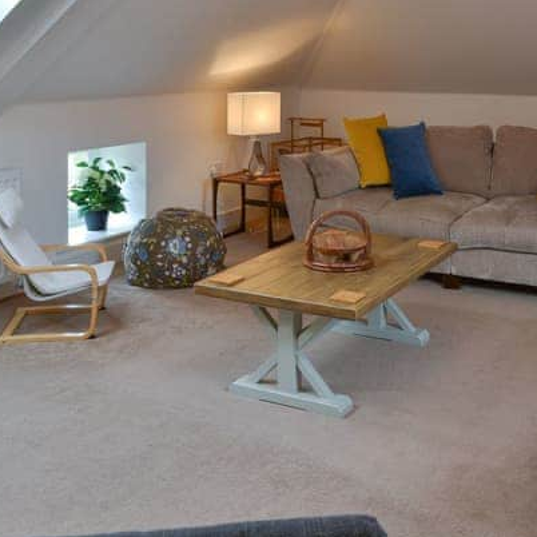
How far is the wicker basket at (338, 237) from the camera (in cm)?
385.7
